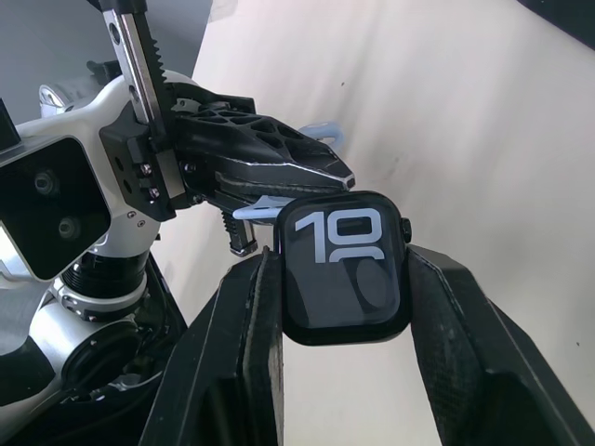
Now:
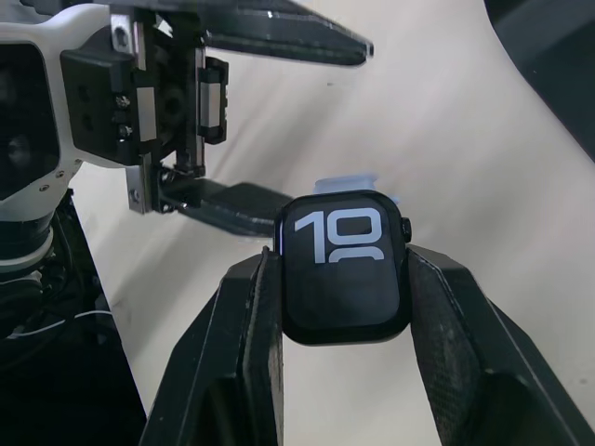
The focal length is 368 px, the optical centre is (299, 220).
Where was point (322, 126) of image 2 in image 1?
[344, 127]
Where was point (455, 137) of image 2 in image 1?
[473, 99]
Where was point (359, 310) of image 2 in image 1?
moved
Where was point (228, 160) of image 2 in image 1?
hidden
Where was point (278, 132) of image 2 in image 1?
hidden
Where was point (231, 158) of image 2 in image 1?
hidden
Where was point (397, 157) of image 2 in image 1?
[420, 135]
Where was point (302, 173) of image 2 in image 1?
hidden
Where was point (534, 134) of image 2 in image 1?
[556, 69]
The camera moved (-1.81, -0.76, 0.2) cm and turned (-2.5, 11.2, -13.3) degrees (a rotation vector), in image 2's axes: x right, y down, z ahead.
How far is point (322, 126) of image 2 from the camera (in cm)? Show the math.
Match in image 1: (344, 127)
Lens distortion: small
With the camera's turn undone = (344, 127) rotated by (2.5, -11.2, 13.3) degrees = (295, 115)
Shift in x = 295 - 322 = -27 px
Pixels from centre = 295 - 299 = -4 px
Depth = (focal length * move right - pixels from centre * move ahead) / shift = (368 * (-1.81) - (-4) * 0.2) / (-27) = (-666.08 - (-0.8)) / (-27) = -665.28 / (-27) = 24.6 cm
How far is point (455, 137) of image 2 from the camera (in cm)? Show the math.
Match in image 1: (473, 99)
Lens distortion: small
With the camera's turn undone = (473, 99) rotated by (2.5, -11.2, 13.3) degrees = (416, 124)
Shift in x = 416 - 455 = -39 px
Pixels from centre = 416 - 299 = 117 px
Depth = (focal length * move right - pixels from centre * move ahead) / shift = (368 * (-1.81) - 117 * 0.2) / (-39) = (-666.08 - 23.4) / (-39) = -689.48 / (-39) = 17.7 cm
